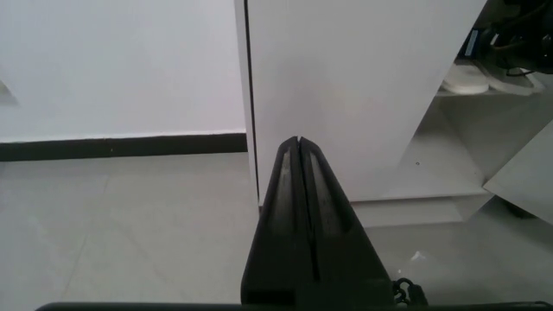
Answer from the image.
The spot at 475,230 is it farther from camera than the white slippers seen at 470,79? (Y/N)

Y.

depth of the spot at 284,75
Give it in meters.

0.288 m.

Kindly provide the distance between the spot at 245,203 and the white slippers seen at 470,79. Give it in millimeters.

459 mm.

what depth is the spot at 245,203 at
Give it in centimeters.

62.1 cm.

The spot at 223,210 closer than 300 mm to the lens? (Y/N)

N.

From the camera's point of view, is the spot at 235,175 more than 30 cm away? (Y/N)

Y.

